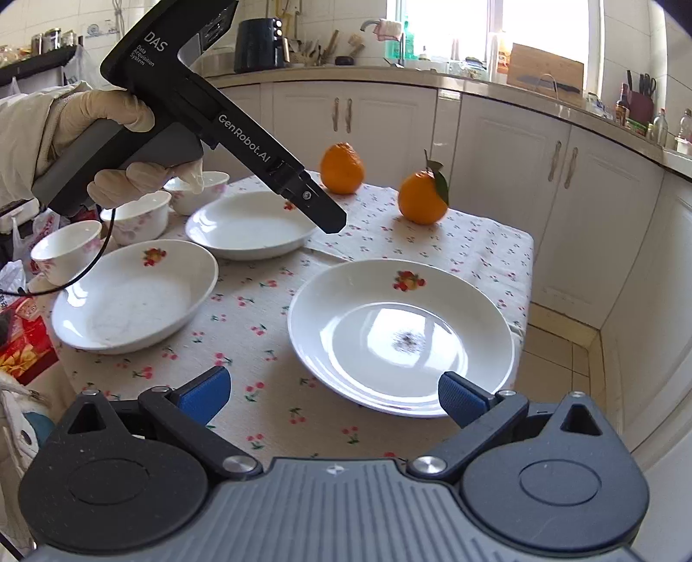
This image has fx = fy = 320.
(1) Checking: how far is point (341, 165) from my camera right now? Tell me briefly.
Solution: The camera sees point (341, 165) at a depth of 525 millimetres.
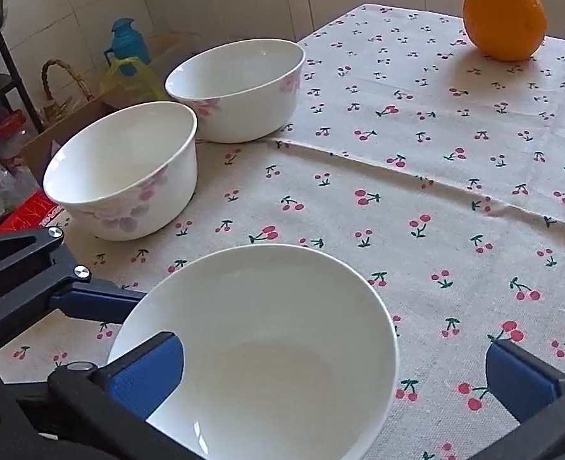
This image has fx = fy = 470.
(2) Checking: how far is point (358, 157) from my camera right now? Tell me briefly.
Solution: The camera sees point (358, 157) at a depth of 321 millimetres.
